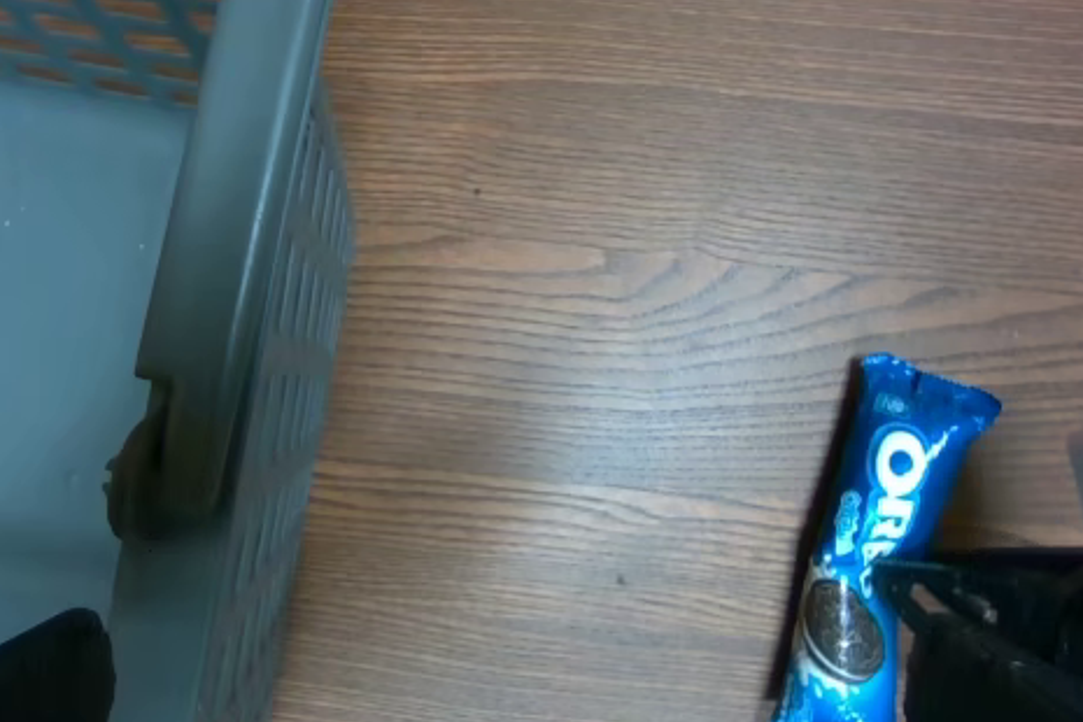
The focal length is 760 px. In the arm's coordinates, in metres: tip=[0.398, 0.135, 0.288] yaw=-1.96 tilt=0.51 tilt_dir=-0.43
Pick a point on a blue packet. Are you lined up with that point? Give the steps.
Blue packet: pixel (923, 415)
Going straight down, the gripper lands at: (487, 480)
Error right in the picture ≈ 0.211 m
Error up in the picture ≈ 0.035 m
Picture right, in the arm's axes = (cos(yaw), sin(yaw)) = (cos(-1.96), sin(-1.96)) = (-0.379, -0.925)
Picture up, in the arm's axes = (-sin(yaw), cos(yaw)) = (0.925, -0.379)
Move = error right × picture right + error up × picture up = 0.211 × (-0.379, -0.925) + 0.035 × (0.925, -0.379) = (-0.048, -0.208) m
New position = tip + move = (0.398, 0.135) + (-0.048, -0.208) = (0.350, -0.073) m
Distance to move = √((-0.048)² + (-0.208)²) = 0.213 m
Lined up (within 0.02 m)? 0.213 ≥ 0.02, so no
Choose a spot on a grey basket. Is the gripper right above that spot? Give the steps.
Grey basket: pixel (47, 182)
Going straight down, the gripper lands at: (487, 480)
Error right in the picture ≈ -0.228 m
Error up in the picture ≈ 0.152 m
Picture right, in the arm's axes = (cos(yaw), sin(yaw)) = (cos(-1.96), sin(-1.96)) = (-0.379, -0.925)
Picture up, in the arm's axes = (-sin(yaw), cos(yaw)) = (0.925, -0.379)
Move = error right × picture right + error up × picture up = -0.228 × (-0.379, -0.925) + 0.152 × (0.925, -0.379) = (0.227, 0.153) m
New position = tip + move = (0.398, 0.135) + (0.227, 0.153) = (0.625, 0.288) m
Distance to move = √(0.227² + 0.153²) = 0.274 m
Lined up (within 0.02 m)? 0.274 ≥ 0.02, so no
